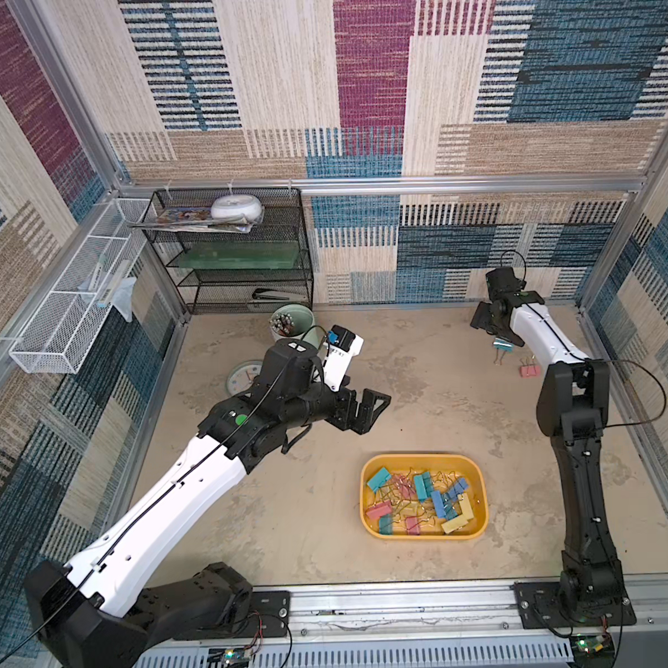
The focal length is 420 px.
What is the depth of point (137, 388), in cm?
104.2
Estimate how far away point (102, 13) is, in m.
0.71
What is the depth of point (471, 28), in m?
0.74
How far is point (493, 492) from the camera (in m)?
0.90
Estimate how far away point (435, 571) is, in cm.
79.7
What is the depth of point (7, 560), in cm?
66.3
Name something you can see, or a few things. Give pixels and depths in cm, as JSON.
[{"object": "black wire shelf rack", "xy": [227, 250], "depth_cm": 101.1}, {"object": "magazines on shelf", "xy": [169, 218], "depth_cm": 92.7}, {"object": "white oval device", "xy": [231, 207], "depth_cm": 90.5}]
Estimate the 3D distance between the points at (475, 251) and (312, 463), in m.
0.69
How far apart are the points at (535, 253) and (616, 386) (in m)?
0.41
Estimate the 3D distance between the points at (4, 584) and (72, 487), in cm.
18.4
